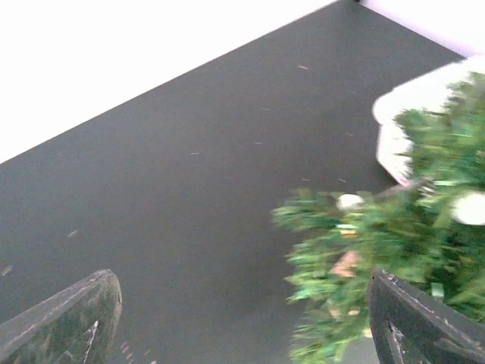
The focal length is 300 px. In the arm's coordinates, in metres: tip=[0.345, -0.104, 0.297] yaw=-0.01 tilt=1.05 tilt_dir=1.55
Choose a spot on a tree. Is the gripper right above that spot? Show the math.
Tree: pixel (394, 258)
Spot straight below the gripper: (241, 359)
Gap right in the image: about 0.078 m
Gap up in the image: about 0.029 m
Image right, in the arm's axes = (cos(yaw), sin(yaw)) = (cos(-0.01), sin(-0.01)) = (1.000, -0.010)
Image up, in the arm's axes = (-sin(yaw), cos(yaw)) = (0.010, 1.000)
Move = gap right * image right + gap up * image up = 0.078 * (1.000, -0.010) + 0.029 * (0.010, 1.000) = (0.078, 0.028) m
Target = tip + move = (0.345, -0.104) + (0.078, 0.028) = (0.423, -0.076) m
Distance to move = sqrt(0.078^2 + 0.028^2) = 0.083 m
Lined up (within 0.02 m)? 0.083 >= 0.02, so no
